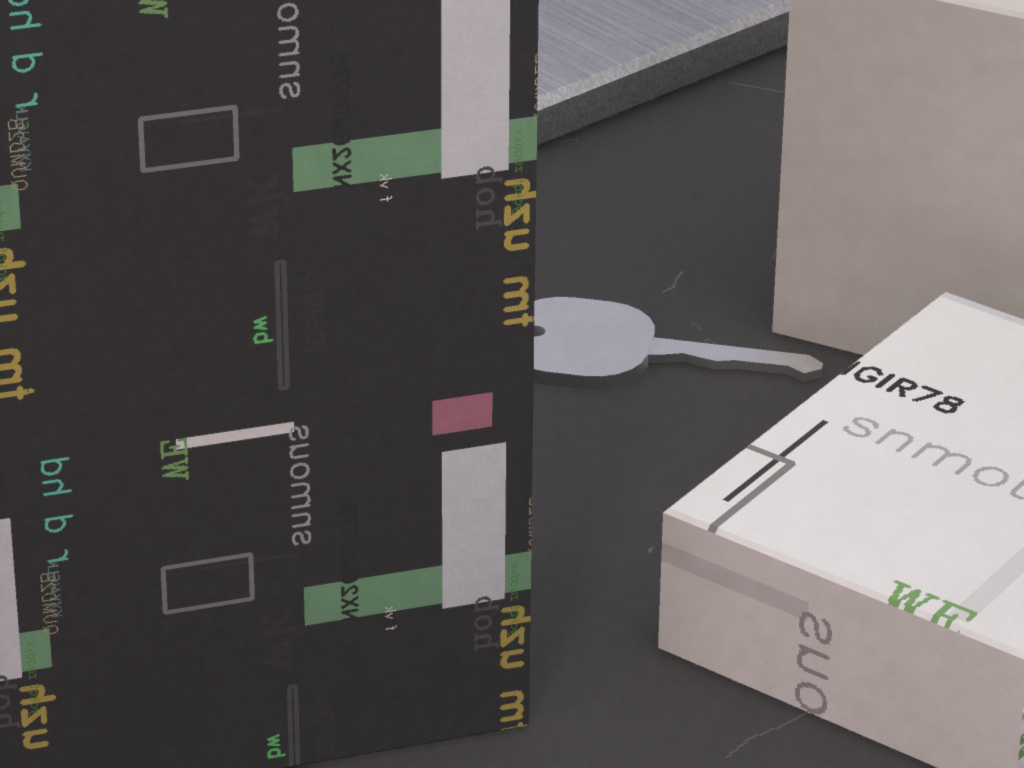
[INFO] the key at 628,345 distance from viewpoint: 69 cm
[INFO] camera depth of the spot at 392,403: 55 cm
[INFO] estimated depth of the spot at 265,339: 54 cm
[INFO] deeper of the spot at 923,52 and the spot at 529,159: the spot at 923,52
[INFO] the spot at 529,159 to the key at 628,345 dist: 16 cm
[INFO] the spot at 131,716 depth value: 57 cm
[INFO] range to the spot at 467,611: 58 cm
